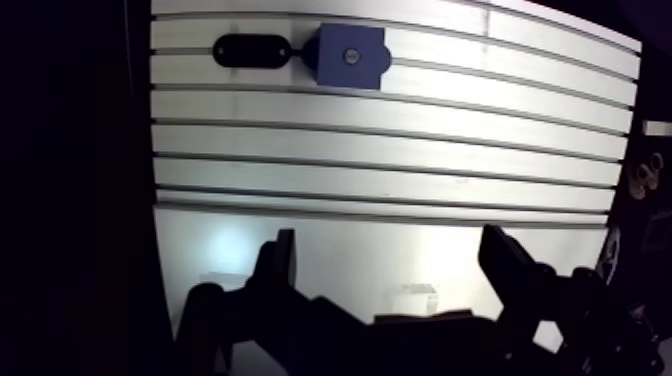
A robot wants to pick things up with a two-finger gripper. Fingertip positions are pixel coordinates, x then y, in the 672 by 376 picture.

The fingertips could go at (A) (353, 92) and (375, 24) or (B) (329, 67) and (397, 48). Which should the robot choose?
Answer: A

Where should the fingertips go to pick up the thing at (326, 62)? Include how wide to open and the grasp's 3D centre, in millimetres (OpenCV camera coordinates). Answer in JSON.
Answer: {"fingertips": [[347, 22], [349, 90]], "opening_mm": 86, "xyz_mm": [33, -165, 447]}

